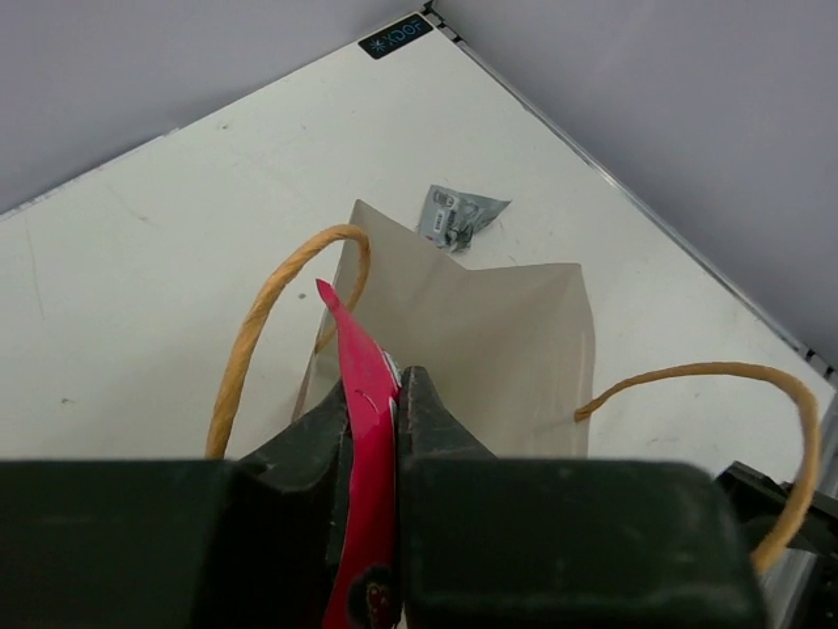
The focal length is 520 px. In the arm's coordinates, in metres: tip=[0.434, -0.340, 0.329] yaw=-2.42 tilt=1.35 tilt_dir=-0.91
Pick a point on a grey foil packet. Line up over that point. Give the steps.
Grey foil packet: at (455, 215)
Where the gripper would land: (311, 501)
Error right in the image ≈ 0.125 m
Error up in the image ≈ 0.291 m
Image right, in the arm's axes = (cos(yaw), sin(yaw)) = (cos(-2.42), sin(-2.42)) = (-0.751, -0.661)
Image up, in the arm's axes = (-sin(yaw), cos(yaw)) = (0.661, -0.751)
Move = error right · image right + error up · image up = 0.125 · (-0.751, -0.661) + 0.291 · (0.661, -0.751) = (0.098, -0.301) m
New position = tip + move = (0.434, -0.340) + (0.098, -0.301) = (0.532, -0.641) m
Distance to move = √(0.098² + (-0.301)²) = 0.317 m
Lined up to begin with (within 0.02 m)? 0.317 ≥ 0.02, so no
